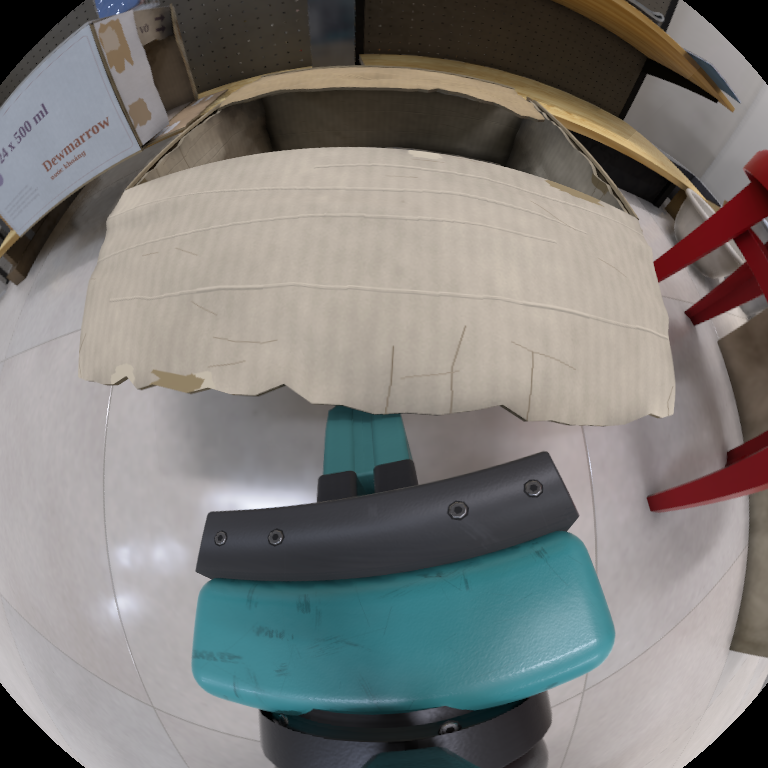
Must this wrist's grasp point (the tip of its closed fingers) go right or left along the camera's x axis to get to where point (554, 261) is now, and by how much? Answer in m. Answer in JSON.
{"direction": "right", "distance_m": 0.075}

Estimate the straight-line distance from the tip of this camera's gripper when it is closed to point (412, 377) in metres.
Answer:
0.044

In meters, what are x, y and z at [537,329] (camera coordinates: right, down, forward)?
(0.054, -0.019, 0.092)

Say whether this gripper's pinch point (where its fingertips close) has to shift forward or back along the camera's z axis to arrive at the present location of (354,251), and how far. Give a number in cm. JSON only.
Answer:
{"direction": "back", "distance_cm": 3.3}

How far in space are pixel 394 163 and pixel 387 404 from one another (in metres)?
0.109

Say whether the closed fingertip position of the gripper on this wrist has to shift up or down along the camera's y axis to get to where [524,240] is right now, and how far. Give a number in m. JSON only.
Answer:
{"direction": "up", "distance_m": 0.064}

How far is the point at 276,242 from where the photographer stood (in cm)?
9.8

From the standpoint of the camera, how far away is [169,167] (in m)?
0.143

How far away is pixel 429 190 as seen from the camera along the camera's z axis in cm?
10.5

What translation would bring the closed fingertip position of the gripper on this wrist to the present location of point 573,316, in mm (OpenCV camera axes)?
(78, -32, -38)

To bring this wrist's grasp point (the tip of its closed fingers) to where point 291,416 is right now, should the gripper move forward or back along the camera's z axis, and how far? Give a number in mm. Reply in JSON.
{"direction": "forward", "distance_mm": 103}

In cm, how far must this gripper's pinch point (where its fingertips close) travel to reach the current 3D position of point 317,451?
11.6

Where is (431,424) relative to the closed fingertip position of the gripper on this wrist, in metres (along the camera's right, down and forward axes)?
(0.045, 0.027, 0.106)

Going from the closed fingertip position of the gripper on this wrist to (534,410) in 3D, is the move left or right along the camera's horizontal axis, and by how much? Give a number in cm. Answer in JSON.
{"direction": "right", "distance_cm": 5.5}

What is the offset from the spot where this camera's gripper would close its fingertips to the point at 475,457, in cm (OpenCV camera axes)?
(8.1, 5.4, 9.8)

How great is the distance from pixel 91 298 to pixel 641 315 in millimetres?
272

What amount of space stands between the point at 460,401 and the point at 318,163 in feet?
0.402

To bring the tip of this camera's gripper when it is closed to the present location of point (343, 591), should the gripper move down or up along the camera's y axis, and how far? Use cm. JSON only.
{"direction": "down", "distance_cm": 3.5}

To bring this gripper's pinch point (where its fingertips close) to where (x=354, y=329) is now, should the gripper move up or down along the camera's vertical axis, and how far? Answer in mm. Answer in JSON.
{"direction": "up", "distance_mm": 24}

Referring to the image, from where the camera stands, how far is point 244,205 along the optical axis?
101 millimetres
